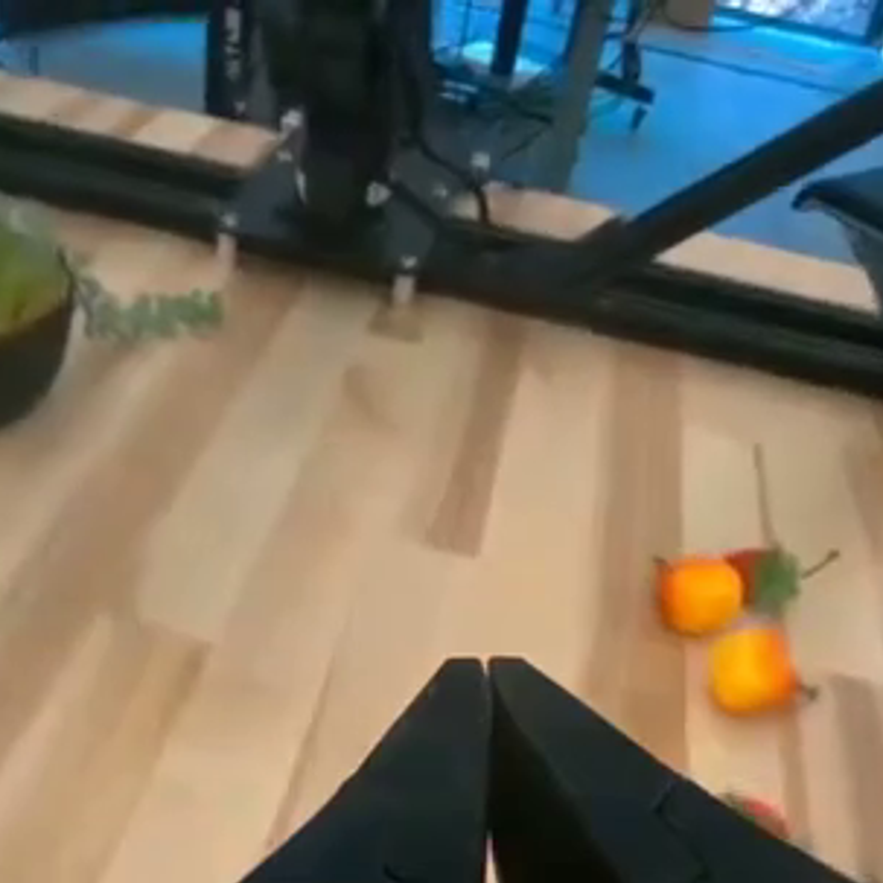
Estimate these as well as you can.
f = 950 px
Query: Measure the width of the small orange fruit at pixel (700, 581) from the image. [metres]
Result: 0.033
